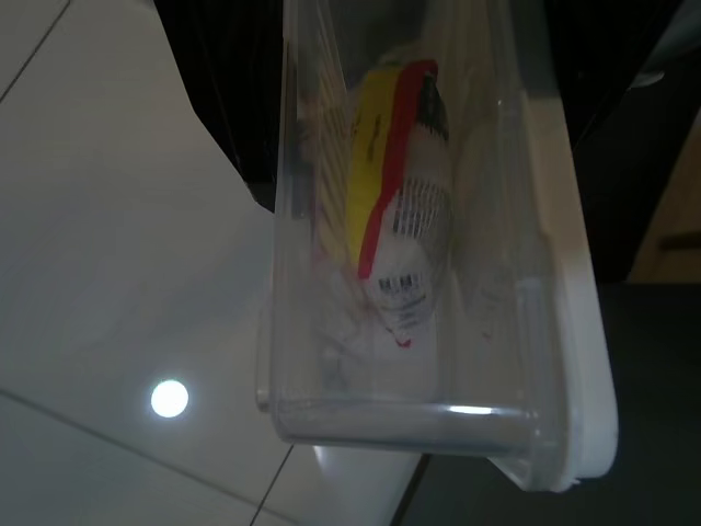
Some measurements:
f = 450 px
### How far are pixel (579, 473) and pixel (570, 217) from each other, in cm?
Around 3.3 cm, point to point.

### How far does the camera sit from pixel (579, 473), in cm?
Its depth is about 5.5 cm.

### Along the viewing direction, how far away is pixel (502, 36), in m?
Approximately 0.070 m.

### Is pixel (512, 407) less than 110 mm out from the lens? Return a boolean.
true

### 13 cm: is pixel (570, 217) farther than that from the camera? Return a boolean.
false

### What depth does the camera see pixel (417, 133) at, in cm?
8.6 cm.

